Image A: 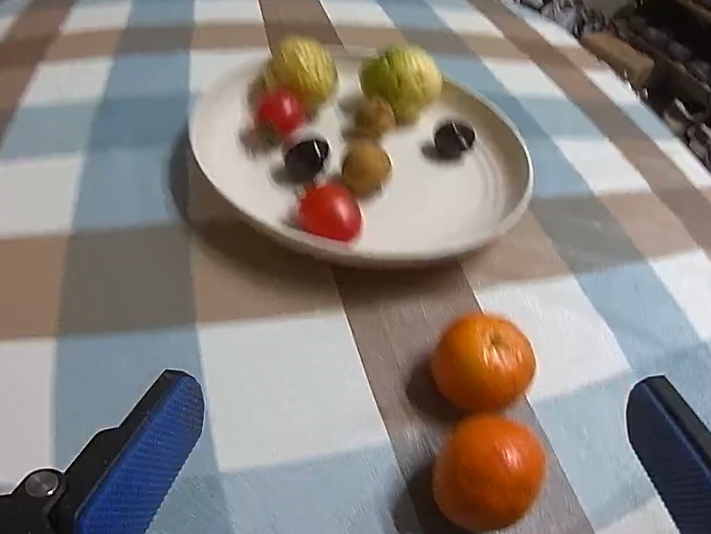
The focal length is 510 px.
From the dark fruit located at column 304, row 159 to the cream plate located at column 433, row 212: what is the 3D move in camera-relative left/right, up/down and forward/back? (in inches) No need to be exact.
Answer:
3in right / 1in down / 1in forward.
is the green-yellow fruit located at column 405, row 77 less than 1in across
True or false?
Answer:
False.
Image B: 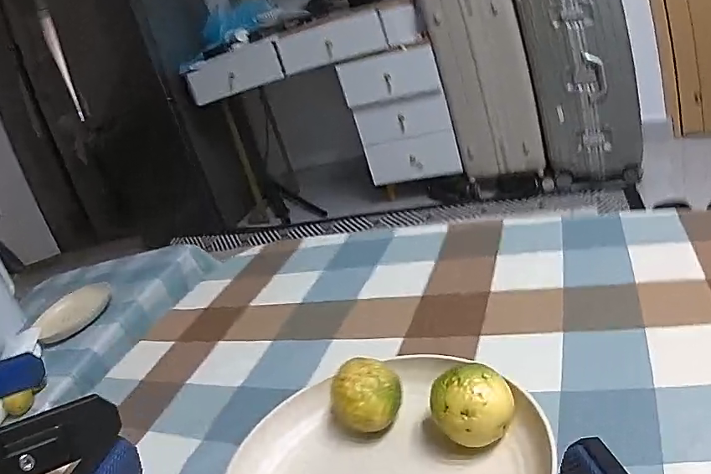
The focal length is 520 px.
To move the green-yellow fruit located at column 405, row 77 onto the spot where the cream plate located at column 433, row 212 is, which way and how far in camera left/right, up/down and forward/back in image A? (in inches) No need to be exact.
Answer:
1in right / 3in down / 1in back.
